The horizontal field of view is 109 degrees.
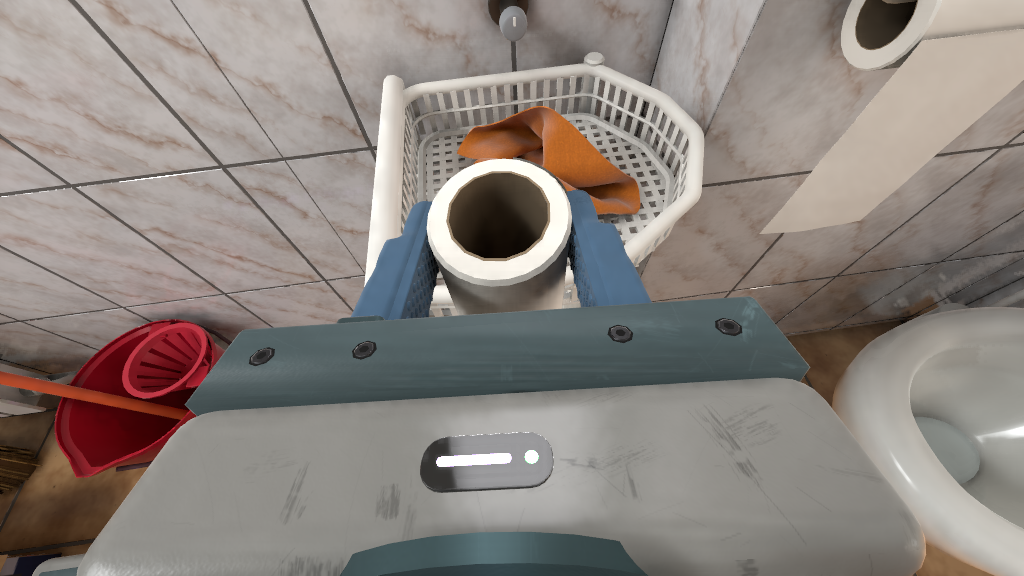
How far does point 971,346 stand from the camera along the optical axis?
580mm

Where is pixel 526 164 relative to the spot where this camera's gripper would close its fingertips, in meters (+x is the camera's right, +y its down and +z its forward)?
(0.010, -0.017, -0.016)

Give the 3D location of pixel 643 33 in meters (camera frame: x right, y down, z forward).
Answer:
(0.156, -0.303, 0.441)

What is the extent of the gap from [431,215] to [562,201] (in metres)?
0.047

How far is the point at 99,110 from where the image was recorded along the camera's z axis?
17.23 inches

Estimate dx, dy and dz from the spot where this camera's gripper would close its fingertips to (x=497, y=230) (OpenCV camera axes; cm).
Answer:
(-0.2, 0.4, 1.1)

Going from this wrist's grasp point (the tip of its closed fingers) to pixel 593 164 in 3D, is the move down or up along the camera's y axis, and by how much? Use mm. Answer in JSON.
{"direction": "up", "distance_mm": 86}

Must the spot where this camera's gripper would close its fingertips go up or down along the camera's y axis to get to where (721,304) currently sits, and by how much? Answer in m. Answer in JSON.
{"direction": "down", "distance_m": 0.034}

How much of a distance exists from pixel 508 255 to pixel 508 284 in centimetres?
7.2

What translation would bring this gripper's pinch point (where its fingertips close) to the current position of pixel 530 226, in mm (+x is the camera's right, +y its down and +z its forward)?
(13, 4, 2)

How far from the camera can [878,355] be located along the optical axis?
1.811 feet

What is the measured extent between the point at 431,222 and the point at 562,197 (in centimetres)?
4.8

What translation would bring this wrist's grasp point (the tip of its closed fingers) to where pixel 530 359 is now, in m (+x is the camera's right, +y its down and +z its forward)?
(0.008, 0.044, -0.092)

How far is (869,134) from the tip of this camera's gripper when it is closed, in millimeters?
333

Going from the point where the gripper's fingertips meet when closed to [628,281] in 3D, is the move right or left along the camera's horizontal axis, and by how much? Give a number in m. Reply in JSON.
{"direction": "right", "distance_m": 0.037}

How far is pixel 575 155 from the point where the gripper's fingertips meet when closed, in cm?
22.3

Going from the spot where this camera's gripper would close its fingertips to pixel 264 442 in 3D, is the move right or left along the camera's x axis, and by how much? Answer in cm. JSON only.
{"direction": "left", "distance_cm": 3.5}

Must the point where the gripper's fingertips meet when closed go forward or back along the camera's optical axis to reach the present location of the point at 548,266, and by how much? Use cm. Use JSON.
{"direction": "back", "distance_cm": 4.0}

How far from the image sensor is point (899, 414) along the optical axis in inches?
19.88

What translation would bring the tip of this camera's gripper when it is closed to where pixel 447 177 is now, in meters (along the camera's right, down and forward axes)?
(-0.069, -0.095, 0.262)
